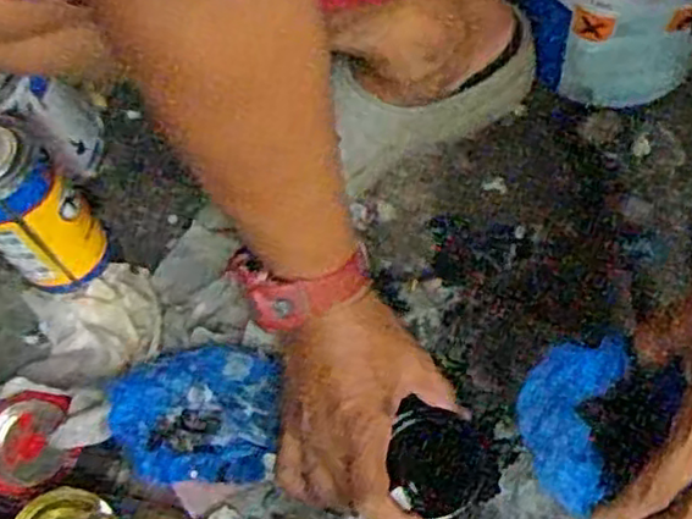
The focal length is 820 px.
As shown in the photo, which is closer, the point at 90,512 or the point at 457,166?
the point at 90,512

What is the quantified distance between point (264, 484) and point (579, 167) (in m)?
0.357

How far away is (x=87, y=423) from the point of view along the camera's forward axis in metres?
0.564

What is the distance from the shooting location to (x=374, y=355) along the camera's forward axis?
50.1 cm

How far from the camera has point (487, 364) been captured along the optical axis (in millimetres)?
647

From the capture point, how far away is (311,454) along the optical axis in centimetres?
51.3

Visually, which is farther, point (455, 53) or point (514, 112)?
point (514, 112)

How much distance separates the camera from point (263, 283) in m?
0.491

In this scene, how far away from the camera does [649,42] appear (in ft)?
2.042

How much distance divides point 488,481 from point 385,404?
164 mm

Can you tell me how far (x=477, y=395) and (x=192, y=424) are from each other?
0.219 m

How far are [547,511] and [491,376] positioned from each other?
0.114m

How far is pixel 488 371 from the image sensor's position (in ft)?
2.113

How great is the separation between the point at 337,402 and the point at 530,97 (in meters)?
0.341

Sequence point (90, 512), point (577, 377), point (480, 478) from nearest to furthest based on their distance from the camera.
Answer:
1. point (577, 377)
2. point (90, 512)
3. point (480, 478)

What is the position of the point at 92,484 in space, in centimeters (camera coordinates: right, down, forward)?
(-17.3, 15.6, 58.0)

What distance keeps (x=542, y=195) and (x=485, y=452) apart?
8.59 inches

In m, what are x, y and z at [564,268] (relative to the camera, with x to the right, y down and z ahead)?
(0.179, 0.007, 0.653)

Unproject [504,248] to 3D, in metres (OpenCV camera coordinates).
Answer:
(0.133, -0.009, 0.676)

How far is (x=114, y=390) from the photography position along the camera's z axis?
23.10 inches

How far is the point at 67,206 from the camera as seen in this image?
63.6 cm

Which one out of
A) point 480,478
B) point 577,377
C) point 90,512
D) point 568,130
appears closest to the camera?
point 577,377

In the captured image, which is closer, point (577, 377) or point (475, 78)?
point (577, 377)
